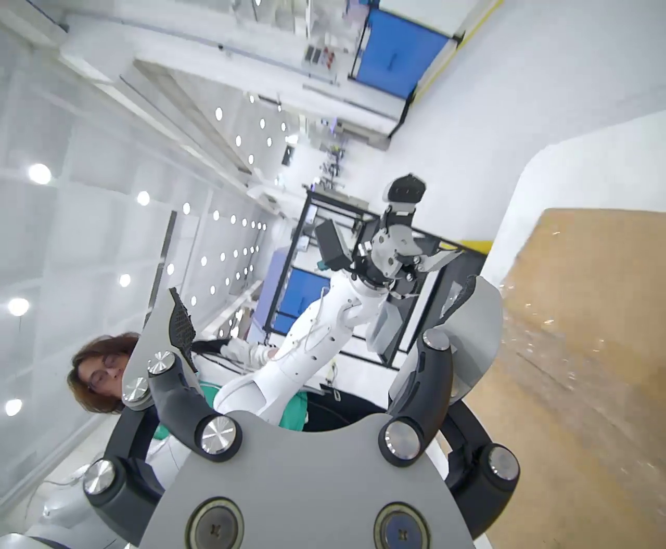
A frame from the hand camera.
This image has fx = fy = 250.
The distance between the lens and the surface at [351, 278] is 42.5 centimeters.
Looking at the surface at [361, 268] and the surface at [555, 103], what sits nearer the lens is the surface at [361, 268].
Along the camera's viewing axis, the surface at [432, 247] is 126.1 centimeters out.
The surface at [525, 139] lies at roughly 134.0 centimeters from the camera.
